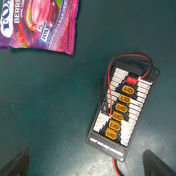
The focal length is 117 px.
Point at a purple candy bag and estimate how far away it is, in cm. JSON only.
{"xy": [40, 20], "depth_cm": 20.2}
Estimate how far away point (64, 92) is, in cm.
22.2
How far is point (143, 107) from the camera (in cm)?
17.8
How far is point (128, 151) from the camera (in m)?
0.182
